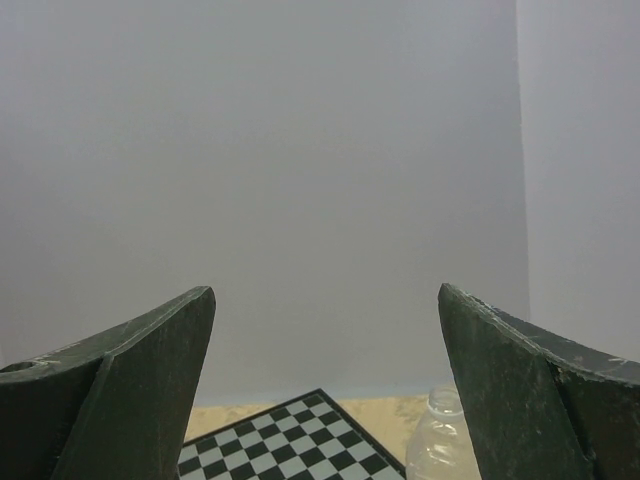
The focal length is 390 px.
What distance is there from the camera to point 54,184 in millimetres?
830

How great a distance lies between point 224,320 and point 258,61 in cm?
52.9

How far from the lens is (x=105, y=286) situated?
2.839 ft

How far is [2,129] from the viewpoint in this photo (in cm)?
81.8

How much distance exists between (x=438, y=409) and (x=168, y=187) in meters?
0.66

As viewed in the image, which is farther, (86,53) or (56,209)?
(56,209)

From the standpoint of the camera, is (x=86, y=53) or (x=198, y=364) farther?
(x=86, y=53)

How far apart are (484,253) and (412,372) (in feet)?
0.95

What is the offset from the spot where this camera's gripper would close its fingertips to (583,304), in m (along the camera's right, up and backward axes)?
(0.368, -0.066, -0.409)

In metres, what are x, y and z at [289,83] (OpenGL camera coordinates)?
(-0.073, 0.307, -0.741)

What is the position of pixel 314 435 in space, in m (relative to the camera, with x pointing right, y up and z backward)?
(-0.023, -0.330, -0.683)

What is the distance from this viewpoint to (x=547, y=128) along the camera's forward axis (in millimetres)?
624

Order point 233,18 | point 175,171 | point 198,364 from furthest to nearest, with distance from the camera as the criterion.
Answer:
point 175,171, point 233,18, point 198,364

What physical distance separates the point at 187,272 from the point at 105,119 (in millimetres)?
351

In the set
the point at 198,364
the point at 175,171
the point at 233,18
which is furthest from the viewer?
the point at 175,171

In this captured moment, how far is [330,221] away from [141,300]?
45.6 centimetres

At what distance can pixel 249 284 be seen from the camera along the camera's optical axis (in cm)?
82.8

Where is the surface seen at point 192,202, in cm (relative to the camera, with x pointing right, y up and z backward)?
(-27.8, 8.9, -80.5)

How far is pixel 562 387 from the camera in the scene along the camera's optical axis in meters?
0.07

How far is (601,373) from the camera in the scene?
6.9 cm

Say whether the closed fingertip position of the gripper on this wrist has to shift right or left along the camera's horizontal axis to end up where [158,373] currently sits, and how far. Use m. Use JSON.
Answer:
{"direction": "left", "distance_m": 0.043}

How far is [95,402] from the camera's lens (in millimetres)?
76

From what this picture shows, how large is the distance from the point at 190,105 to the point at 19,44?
0.37m

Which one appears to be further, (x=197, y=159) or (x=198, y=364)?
(x=197, y=159)

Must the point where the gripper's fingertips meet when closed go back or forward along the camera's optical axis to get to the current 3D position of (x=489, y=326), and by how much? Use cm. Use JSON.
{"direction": "back", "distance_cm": 4.7}

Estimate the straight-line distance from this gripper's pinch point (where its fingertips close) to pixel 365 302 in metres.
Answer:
0.67

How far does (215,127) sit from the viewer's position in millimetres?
770
